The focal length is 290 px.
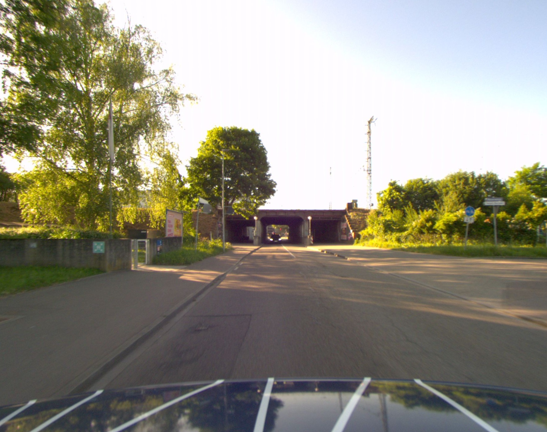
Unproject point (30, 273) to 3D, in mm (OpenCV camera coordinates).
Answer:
(-8099, 1924, 9298)

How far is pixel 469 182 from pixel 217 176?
105 feet

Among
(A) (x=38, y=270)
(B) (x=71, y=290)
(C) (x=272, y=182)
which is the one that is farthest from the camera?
(C) (x=272, y=182)

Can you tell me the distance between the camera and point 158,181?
24948mm

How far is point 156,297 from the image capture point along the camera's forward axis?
706cm

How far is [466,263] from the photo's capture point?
14364mm

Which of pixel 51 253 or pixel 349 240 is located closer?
pixel 51 253

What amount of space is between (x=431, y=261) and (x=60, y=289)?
54.0 feet

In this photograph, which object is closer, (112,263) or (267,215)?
(112,263)

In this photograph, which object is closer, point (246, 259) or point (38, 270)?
point (38, 270)

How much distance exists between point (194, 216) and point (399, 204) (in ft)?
99.9

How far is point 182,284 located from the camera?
29.3 ft

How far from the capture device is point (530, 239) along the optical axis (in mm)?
22842

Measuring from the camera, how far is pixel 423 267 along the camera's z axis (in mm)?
13663

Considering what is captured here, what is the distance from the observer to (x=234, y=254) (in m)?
21.9

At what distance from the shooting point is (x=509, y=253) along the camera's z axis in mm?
17086

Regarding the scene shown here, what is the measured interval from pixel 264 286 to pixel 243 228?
69428mm

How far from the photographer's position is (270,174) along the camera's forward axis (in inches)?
1174

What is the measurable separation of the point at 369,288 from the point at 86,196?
1821 centimetres

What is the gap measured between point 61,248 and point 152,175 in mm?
15769

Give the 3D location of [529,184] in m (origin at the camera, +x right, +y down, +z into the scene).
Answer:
(38.95, -4.75, 44.22)

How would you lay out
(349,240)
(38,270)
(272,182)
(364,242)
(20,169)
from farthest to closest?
(349,240) > (364,242) > (272,182) > (20,169) > (38,270)

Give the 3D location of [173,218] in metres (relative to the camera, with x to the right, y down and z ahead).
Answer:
(-8.25, 0.21, 23.34)
